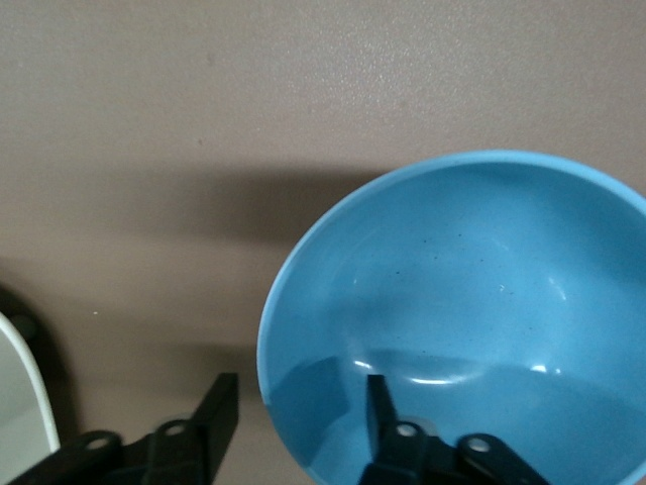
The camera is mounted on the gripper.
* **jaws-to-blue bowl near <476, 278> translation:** 0.072 m to the right; 0.050 m up; 0.000 m forward
